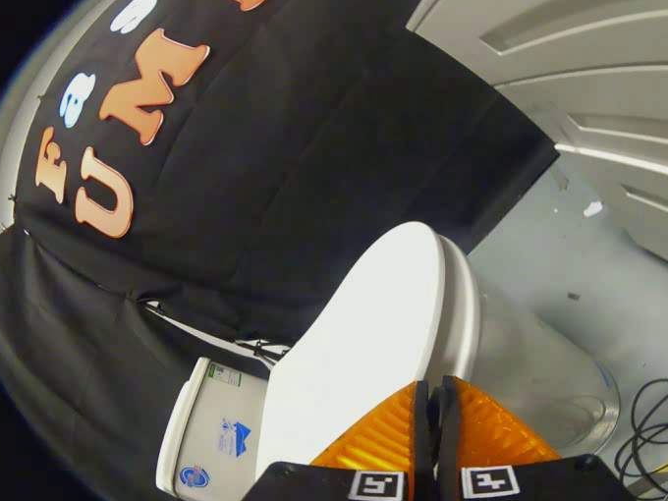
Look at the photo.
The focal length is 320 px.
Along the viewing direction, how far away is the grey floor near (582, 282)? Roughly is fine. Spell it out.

Fifty centimetres.

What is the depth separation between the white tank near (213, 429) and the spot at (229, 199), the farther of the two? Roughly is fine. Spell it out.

Sixty-two centimetres.

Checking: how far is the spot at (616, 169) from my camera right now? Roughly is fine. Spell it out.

Twenty-four centimetres.

